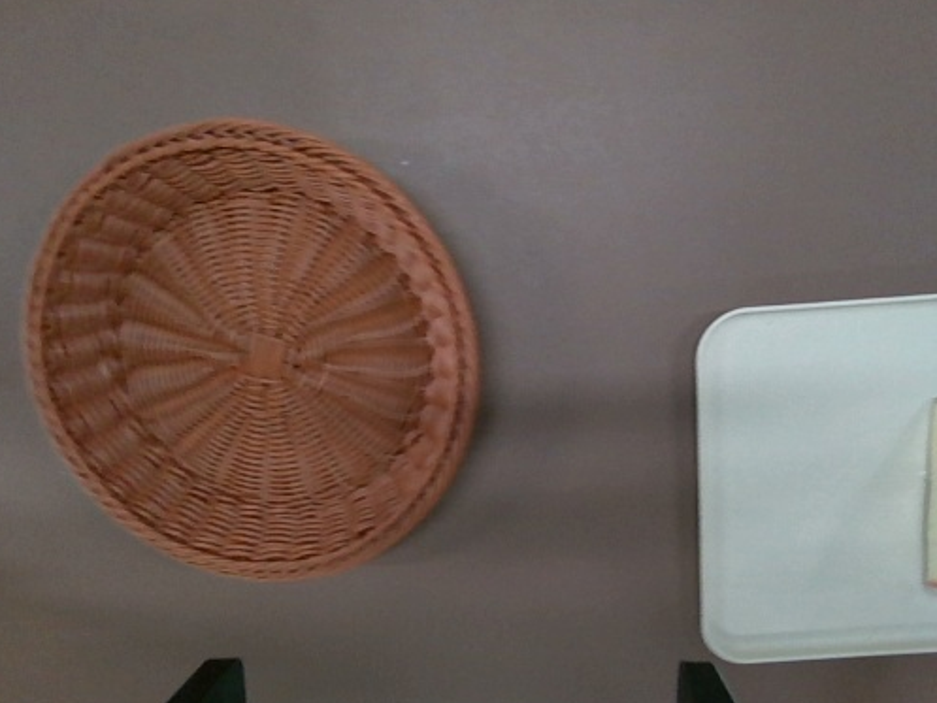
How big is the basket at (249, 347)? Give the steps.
True span ≈ 29.1 cm
Edge pixels: (98, 169), (409, 532)
Span in the image = √((409 - 98)² + (532 - 169)²) = 478 px
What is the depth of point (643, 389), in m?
0.512
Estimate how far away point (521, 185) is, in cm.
48.2
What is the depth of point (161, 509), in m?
0.506
